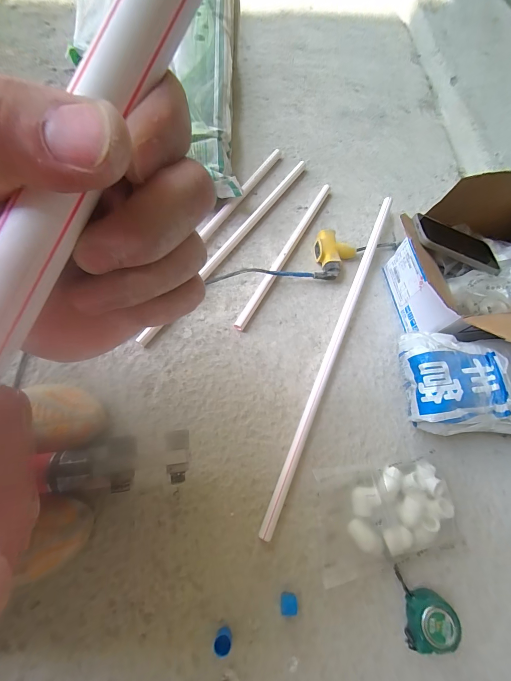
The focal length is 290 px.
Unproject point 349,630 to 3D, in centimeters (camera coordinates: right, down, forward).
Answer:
(13.3, 41.2, 41.2)

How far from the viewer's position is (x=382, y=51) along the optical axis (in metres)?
0.932

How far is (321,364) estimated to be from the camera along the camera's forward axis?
571 millimetres

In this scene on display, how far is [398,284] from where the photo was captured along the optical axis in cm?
61.3

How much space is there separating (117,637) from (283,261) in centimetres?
67.8

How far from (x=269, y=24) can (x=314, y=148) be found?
1.778ft

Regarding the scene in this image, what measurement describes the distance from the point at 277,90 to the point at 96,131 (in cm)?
108.4

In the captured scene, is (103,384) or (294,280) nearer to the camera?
(103,384)

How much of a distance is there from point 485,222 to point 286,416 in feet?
1.716

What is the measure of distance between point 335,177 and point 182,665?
991 mm

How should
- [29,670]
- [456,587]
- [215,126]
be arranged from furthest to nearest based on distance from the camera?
[215,126], [456,587], [29,670]

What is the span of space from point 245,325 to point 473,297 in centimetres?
38.4

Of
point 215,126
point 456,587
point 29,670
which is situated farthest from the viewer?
point 215,126

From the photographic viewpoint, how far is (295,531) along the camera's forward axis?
0.450 metres

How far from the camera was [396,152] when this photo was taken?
0.787 meters

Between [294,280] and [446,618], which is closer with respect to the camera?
[446,618]

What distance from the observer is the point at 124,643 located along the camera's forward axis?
1.289ft

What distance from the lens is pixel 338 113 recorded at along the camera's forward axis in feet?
2.787

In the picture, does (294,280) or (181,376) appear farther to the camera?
(294,280)

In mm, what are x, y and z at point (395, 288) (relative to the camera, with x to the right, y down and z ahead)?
(301, -112, 625)

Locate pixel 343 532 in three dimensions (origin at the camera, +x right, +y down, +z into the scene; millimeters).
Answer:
(138, 299, 453)

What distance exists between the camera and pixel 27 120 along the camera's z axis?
7.3 centimetres

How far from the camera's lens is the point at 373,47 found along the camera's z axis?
92.4 centimetres
